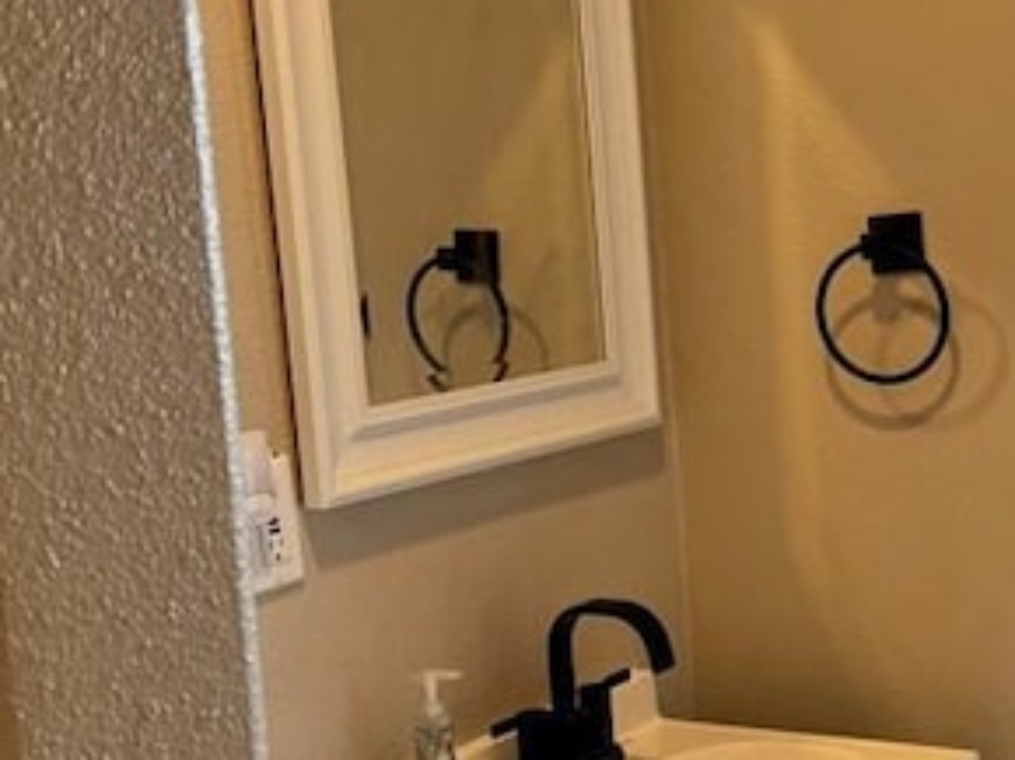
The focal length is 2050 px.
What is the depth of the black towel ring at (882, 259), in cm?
227.7
